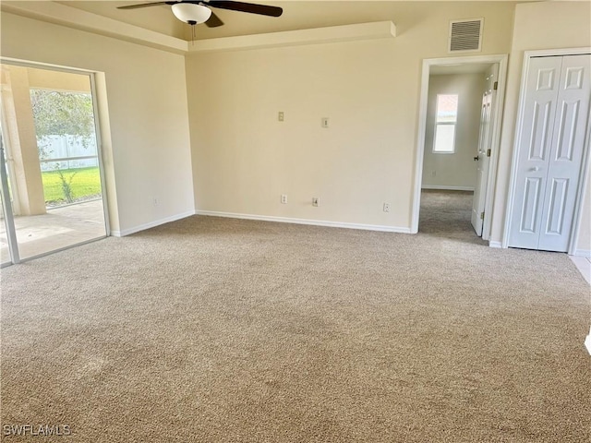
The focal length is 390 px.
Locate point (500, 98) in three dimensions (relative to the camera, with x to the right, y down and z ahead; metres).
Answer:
(2.37, -1.43, 4.55)

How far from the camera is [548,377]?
2238 millimetres

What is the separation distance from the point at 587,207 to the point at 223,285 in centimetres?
392

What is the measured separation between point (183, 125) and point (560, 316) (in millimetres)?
5371

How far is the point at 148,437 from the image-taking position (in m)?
1.83

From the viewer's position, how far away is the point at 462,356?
8.02 ft

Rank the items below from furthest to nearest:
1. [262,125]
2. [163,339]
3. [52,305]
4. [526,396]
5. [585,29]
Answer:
[262,125], [585,29], [52,305], [163,339], [526,396]

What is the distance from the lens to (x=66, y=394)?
2.12 meters

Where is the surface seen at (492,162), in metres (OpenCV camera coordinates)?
(2.35, -0.70, 4.68)

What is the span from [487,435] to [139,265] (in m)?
3.43

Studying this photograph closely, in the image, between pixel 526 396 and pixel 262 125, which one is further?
pixel 262 125

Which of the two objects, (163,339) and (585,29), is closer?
(163,339)

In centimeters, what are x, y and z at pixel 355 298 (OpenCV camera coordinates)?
(50, 64, 329)

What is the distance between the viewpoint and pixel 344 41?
507cm

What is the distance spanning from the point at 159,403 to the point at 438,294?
7.69 feet

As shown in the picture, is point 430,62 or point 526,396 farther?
point 430,62

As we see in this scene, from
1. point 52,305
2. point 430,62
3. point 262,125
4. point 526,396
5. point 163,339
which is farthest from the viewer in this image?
point 262,125

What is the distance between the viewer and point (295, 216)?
19.5ft

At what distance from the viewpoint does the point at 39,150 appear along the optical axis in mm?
4367

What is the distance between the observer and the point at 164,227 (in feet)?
18.7

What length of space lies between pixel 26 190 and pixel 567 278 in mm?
5626

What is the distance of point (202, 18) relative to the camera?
332 centimetres

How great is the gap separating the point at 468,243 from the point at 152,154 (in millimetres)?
4399
